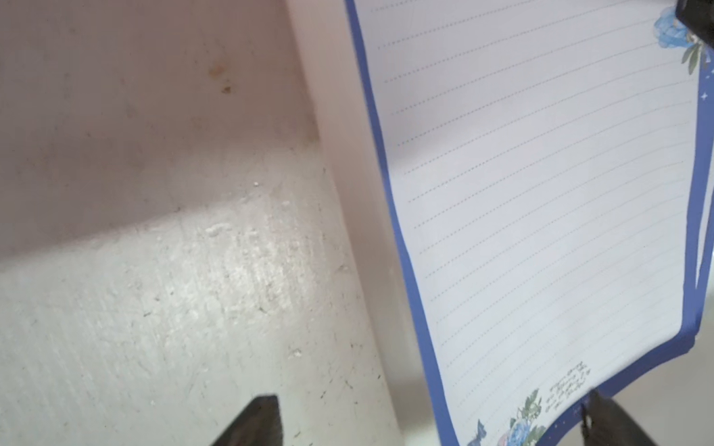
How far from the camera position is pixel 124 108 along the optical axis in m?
0.126

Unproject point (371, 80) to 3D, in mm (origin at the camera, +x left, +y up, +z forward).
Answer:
(-5, 41, 136)

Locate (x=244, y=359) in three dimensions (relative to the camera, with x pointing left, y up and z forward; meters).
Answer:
(0.035, -0.041, 0.164)

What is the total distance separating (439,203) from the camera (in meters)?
0.159

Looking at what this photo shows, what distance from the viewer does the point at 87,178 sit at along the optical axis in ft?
0.425

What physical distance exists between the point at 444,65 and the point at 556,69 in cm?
4.7

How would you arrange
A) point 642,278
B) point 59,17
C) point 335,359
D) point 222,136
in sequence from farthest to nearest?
point 642,278 → point 335,359 → point 222,136 → point 59,17

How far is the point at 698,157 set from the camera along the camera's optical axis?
196mm

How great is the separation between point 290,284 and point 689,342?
9.11 inches

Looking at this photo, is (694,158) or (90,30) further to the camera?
(694,158)

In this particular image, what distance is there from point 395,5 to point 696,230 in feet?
0.647

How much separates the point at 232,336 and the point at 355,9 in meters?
0.104

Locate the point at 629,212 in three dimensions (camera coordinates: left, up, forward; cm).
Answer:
(-12.6, 0.4, 19.2)

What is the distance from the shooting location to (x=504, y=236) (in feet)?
0.567

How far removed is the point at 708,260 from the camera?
22.6 centimetres

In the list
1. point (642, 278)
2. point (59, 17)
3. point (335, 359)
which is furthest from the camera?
point (642, 278)

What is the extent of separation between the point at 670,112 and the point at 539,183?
0.075m

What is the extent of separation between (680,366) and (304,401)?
20.8 centimetres

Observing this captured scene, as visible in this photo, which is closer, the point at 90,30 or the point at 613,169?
the point at 90,30

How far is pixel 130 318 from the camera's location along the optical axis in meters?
0.147

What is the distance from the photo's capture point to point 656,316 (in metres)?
0.225

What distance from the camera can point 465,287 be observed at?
17.6cm
